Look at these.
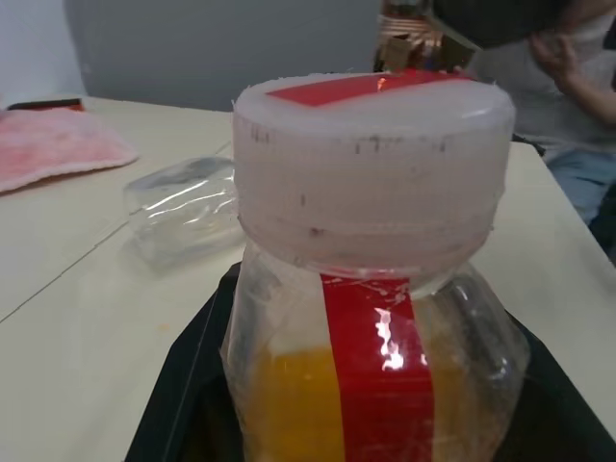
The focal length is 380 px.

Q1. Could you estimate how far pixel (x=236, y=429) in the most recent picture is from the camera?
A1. 63 millimetres.

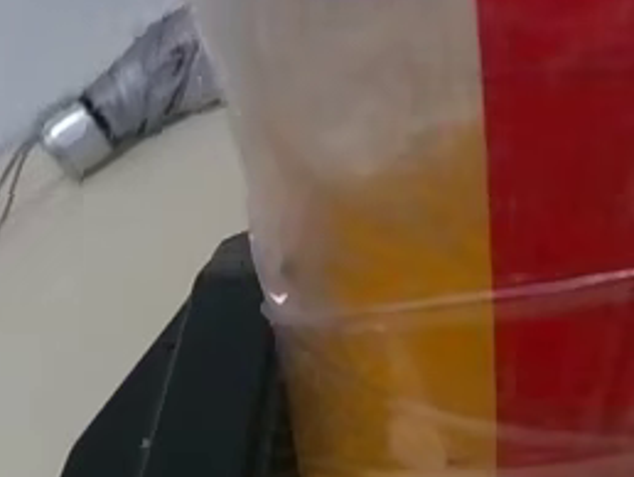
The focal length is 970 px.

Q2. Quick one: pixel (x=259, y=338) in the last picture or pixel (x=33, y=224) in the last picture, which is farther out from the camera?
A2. Pixel (x=33, y=224) in the last picture is further away.

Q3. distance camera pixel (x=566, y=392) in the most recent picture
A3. Estimated at 62 millimetres.

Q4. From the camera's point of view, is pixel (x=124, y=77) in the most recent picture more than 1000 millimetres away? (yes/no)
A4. No.

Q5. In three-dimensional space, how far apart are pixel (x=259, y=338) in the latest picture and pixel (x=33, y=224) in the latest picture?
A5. 427 millimetres or so.

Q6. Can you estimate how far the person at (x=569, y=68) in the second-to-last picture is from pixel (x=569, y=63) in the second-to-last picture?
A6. I get 15 millimetres.

